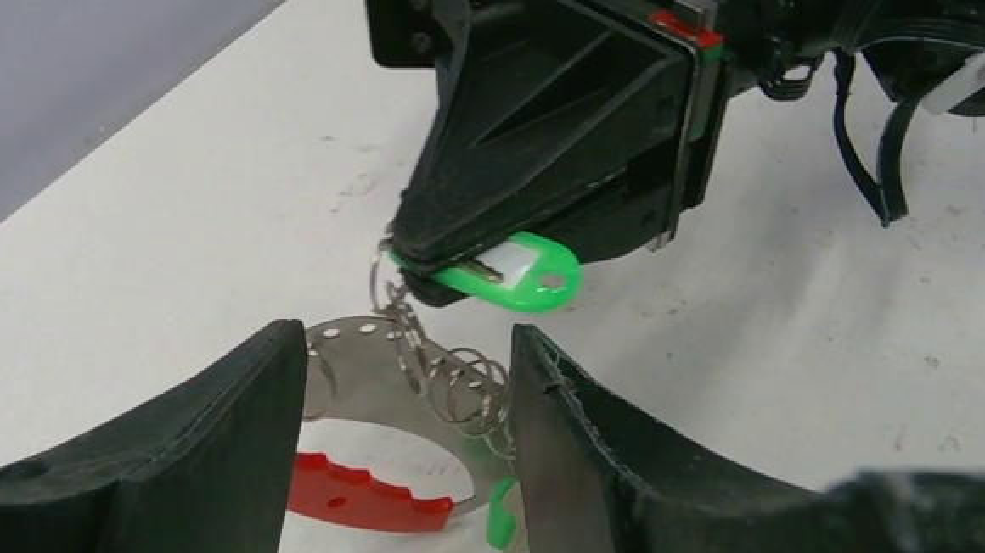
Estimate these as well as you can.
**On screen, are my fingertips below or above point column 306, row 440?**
above

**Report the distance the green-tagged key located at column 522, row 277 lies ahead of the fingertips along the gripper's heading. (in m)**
0.017 m

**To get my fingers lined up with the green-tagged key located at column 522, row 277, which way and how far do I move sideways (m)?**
0.025 m to the right

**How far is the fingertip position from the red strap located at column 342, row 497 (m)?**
0.125 m

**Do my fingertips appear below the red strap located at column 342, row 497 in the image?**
no

